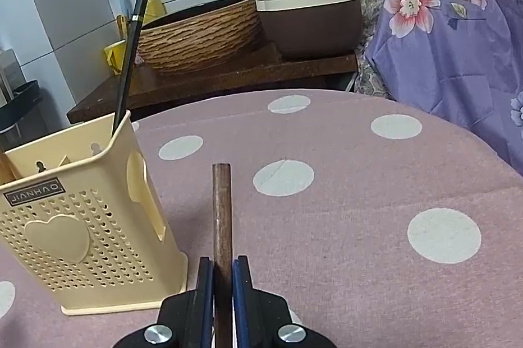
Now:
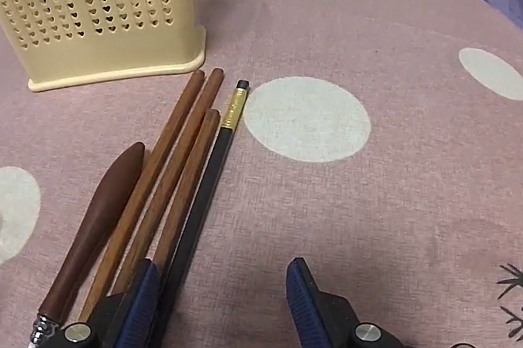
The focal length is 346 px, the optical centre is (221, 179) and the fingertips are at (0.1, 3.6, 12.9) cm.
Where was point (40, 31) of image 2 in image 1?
[61, 281]
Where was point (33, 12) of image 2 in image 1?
[53, 271]
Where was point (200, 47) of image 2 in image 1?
[183, 278]
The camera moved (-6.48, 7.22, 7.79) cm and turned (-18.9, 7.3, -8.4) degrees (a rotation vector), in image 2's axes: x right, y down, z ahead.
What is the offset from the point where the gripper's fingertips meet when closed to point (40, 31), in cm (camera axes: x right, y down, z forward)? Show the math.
In image 1: (61, 281)
Lens distortion: too large to triangulate
Depth ≈ 18.6 cm
Right of the camera ≈ -11.7 cm
Down from the camera ≈ -9.6 cm
From the fingertips = (right, down, depth) − fingertips = (-11.7, -9.6, 18.6) − (0.1, 3.6, 12.9) = (-11.8, -13.2, 5.7) cm
Between the fingers? no
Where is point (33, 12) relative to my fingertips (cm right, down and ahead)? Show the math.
In image 1: (53, 271)
Lens distortion: too large to triangulate
Depth ≈ 17.3 cm
Right of the camera ≈ -11.7 cm
Down from the camera ≈ -10.4 cm
From the fingertips = (right, down, depth) − fingertips = (-11.7, -10.4, 17.3) − (0.1, 3.6, 12.9) = (-11.8, -14.0, 4.4) cm
Between the fingers? no
